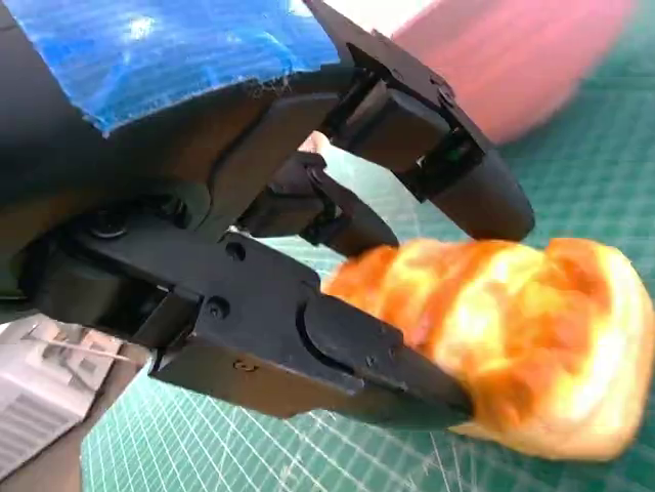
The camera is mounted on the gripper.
Estimate the camera's range to pixel column 493, row 253. Reply in plain English.
Pixel column 493, row 253 appears at a camera distance of 10.7 centimeters.
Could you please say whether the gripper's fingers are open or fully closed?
Partly open
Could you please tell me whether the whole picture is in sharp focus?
No, parts of it are blurred, such as the pink object near the top right.
Can you tell if pixel column 512, row 76 is more than 40 centimeters away from the camera? Reply YES or NO.
NO
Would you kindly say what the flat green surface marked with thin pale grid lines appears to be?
It appears to be a cutting mat.
Is it more than 20 centimeters from the camera to the bread near column 512, row 327? Reply YES or NO.
NO
